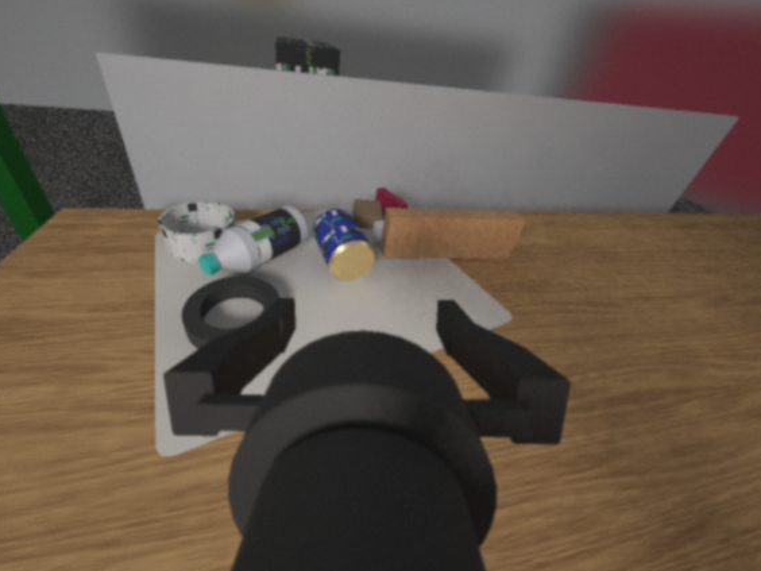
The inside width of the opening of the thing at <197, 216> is 4.0 inches.
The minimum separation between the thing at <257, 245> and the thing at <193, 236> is 0.5 inches.
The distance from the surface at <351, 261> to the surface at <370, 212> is 7.5 inches.
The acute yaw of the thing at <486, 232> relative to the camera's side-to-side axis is 12°.
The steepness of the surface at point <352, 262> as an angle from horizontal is 90°.
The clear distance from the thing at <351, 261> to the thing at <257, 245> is 0.4 inches.
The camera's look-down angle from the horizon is 40°.
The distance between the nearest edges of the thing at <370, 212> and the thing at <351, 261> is 2.1 inches.
